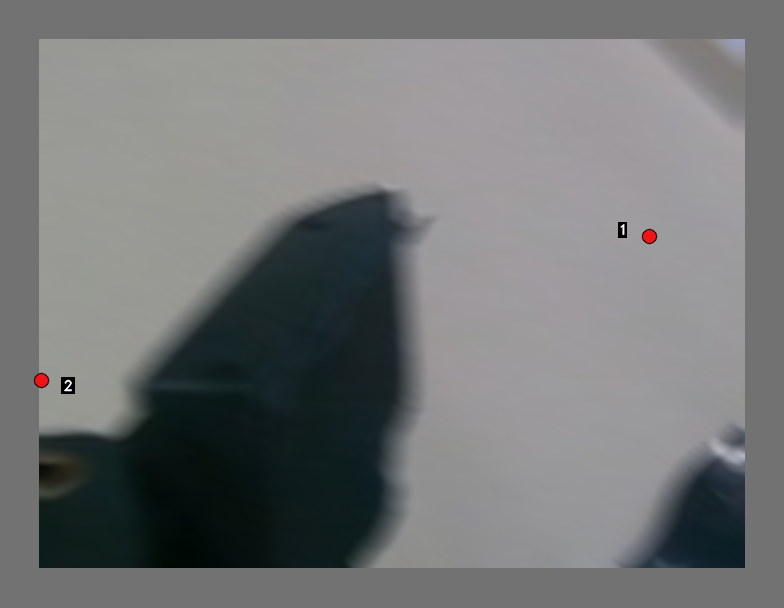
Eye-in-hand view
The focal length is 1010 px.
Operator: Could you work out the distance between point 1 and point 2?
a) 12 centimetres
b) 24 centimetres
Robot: a)
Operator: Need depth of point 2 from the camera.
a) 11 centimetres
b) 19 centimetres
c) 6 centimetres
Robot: b)
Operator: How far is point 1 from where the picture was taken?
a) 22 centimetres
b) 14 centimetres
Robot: a)
